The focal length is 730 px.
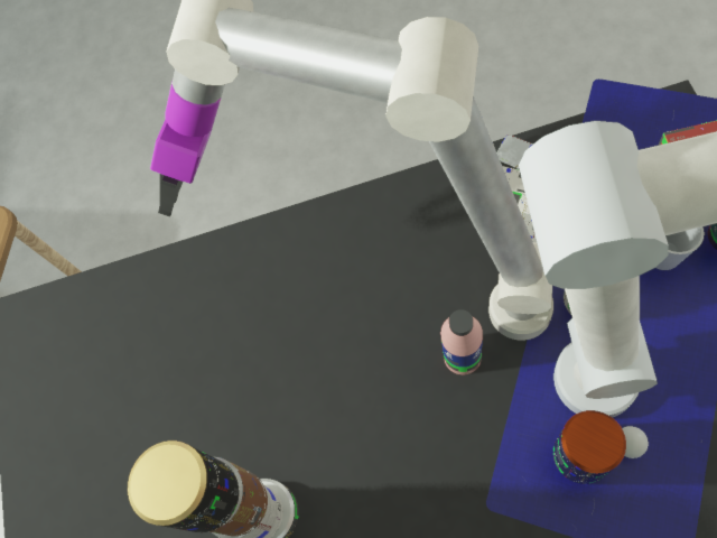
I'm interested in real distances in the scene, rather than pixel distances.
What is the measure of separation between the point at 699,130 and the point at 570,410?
15.73 inches

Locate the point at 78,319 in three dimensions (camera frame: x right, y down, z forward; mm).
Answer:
(-438, 80, 1151)

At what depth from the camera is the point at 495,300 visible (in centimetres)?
102.9

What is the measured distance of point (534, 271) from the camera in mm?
882

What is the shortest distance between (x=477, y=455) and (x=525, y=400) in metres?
0.10

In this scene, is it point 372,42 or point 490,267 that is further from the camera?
point 490,267

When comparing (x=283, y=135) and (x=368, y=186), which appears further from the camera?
(x=283, y=135)

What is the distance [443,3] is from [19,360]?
1.50m

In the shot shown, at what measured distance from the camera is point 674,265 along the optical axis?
1026 mm

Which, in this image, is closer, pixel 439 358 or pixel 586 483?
pixel 586 483

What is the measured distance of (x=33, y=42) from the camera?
224.4 centimetres

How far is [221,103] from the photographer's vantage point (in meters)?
2.05

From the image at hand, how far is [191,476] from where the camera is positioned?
65.9 centimetres

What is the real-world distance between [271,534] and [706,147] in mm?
694

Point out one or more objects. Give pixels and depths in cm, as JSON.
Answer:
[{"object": "bottle", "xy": [462, 342], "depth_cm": 91.9}, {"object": "ball", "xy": [634, 442], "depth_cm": 92.5}, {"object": "can", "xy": [589, 446], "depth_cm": 86.4}]

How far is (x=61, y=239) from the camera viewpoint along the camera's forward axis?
1.95 meters

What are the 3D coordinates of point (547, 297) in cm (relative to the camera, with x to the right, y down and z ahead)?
(23.3, 3.5, 90.6)

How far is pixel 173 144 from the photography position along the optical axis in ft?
2.50
